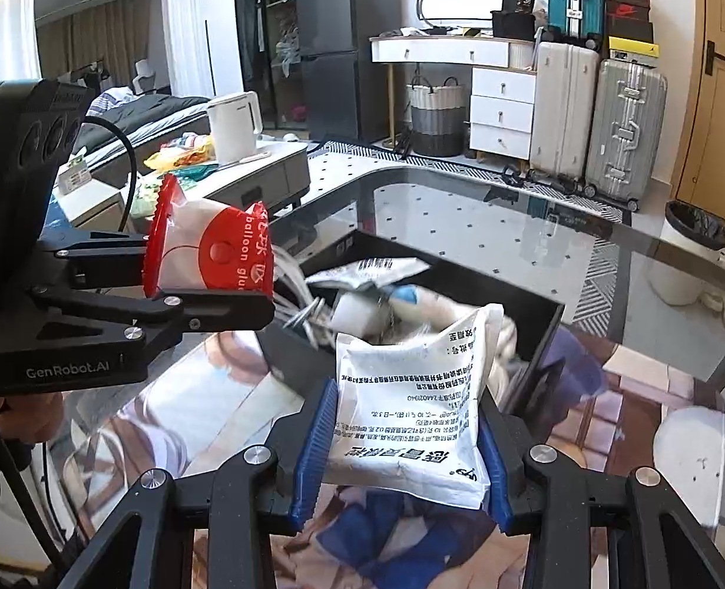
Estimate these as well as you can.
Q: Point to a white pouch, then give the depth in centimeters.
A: (417, 409), 11.1 cm
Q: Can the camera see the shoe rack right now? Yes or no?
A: no
